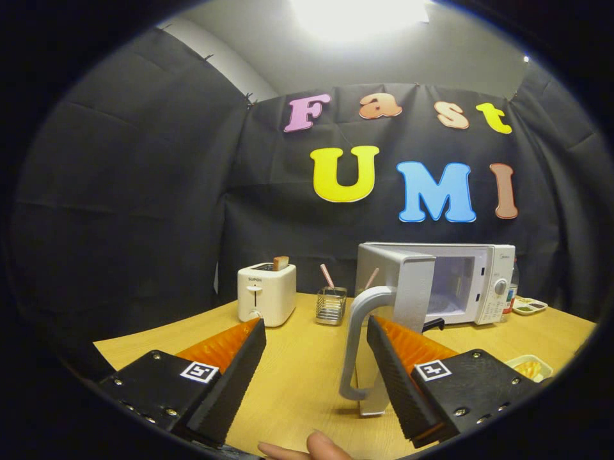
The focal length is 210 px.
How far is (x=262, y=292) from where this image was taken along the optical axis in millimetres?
466

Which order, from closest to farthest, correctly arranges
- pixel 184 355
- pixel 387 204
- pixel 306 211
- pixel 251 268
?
pixel 184 355 → pixel 251 268 → pixel 387 204 → pixel 306 211

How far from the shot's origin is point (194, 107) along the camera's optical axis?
0.759m

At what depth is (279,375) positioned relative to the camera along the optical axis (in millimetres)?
266

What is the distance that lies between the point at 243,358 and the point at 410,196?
851mm

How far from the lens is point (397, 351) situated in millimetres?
86

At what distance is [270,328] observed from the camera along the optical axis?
47.7 cm

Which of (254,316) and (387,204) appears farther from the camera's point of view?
(387,204)

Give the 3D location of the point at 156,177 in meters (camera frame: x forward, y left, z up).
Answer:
(0.654, 0.604, 0.245)

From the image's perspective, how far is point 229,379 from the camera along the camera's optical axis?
6.4 cm

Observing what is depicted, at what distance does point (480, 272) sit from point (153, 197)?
1.082 m

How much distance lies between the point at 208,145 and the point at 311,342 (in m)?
1.041

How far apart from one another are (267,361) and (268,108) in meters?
1.423

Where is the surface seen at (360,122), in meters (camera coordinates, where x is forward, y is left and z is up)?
(0.898, -0.258, 0.625)

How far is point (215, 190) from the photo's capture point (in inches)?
37.33

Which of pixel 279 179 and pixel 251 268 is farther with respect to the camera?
pixel 279 179

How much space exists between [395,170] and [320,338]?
0.775 meters

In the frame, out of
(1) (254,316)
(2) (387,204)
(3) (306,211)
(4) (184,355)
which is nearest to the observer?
(4) (184,355)

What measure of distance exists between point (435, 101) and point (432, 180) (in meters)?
0.609

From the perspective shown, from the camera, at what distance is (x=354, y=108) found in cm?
92.3

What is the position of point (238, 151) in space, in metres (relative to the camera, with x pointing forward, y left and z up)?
(1.066, 0.388, 0.508)

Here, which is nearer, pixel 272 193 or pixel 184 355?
pixel 184 355

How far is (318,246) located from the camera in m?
0.878
